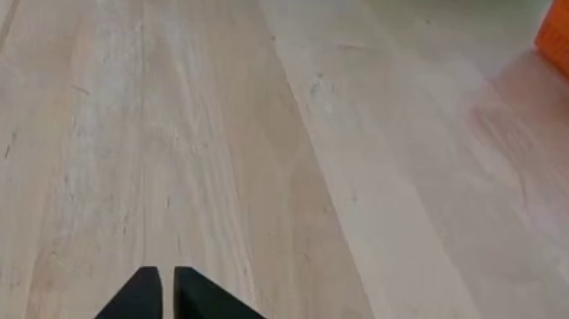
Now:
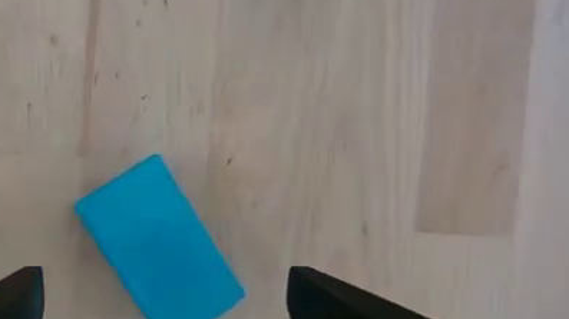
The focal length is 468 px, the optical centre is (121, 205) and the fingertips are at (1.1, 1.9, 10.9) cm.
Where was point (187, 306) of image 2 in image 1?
out of view
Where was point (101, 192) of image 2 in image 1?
out of view
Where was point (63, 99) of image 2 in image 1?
out of view
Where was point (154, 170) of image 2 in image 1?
out of view
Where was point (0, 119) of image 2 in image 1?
out of view
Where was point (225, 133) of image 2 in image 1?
[43, 304]
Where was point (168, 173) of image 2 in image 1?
out of view
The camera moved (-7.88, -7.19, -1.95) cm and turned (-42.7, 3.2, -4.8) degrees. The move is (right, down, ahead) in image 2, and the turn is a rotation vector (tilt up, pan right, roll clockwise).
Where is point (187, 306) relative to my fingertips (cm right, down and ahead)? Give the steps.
In image 1: out of view, so can't triangulate
Depth by eye: about 16.4 cm
Right of the camera = (x - centre x) * depth / focal length = (187 - 121) * 16.4 / 468 = 2.3 cm
Down from the camera = (y - centre y) * depth / focal length = (306 - 205) * 16.4 / 468 = 3.5 cm
From the fingertips = (right, down, depth) - fingertips = (2.3, 3.5, 16.4) - (1.1, 1.9, 10.9) = (1.2, 1.6, 5.5) cm
Would closing now pinch that exact spot? no
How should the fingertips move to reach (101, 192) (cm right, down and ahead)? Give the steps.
In image 1: out of view, so can't triangulate
Depth by eye: about 15.9 cm
Right of the camera = (x - centre x) * depth / focal length = (101 - 121) * 15.9 / 468 = -0.7 cm
Down from the camera = (y - centre y) * depth / focal length = (192 - 205) * 15.9 / 468 = -0.4 cm
From the fingertips = (right, down, depth) - fingertips = (-0.7, -0.4, 15.9) - (1.1, 1.9, 10.9) = (-1.8, -2.3, 5.0) cm
Would closing now pinch that exact spot? no
